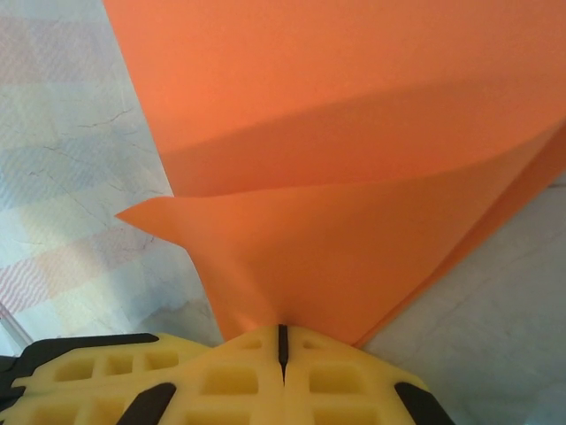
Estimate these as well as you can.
1. Please say if the sheet @ <354, 177> is on the left or right of the tool.
Right
2. Depth estimate for the sheet @ <354, 177>, please.
6.5 centimetres
